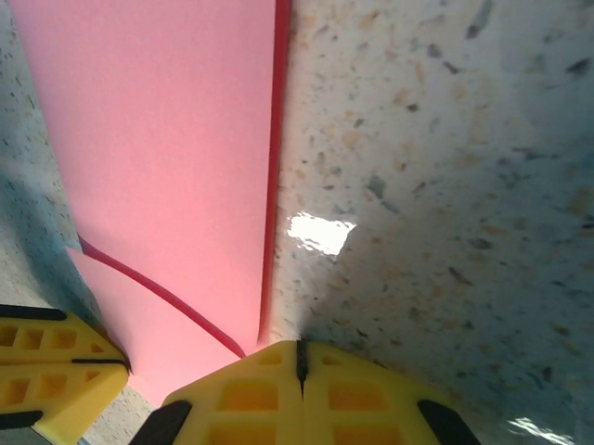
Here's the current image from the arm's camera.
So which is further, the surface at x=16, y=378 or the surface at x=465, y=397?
the surface at x=16, y=378

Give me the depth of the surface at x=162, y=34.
around 3.1 inches

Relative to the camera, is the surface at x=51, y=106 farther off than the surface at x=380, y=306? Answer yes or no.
yes

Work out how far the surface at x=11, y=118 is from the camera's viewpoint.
around 5.7 inches

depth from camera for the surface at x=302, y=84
around 2.6 inches

